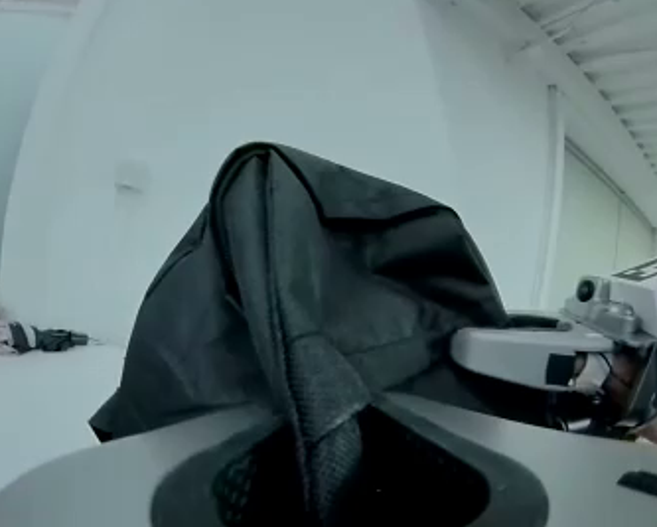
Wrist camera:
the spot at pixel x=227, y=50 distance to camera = 84.2 centimetres
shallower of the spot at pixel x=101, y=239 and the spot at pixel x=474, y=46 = the spot at pixel x=101, y=239
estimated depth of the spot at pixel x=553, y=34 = 123.0 centimetres
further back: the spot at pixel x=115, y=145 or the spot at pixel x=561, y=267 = the spot at pixel x=561, y=267
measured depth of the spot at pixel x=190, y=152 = 84.8 centimetres
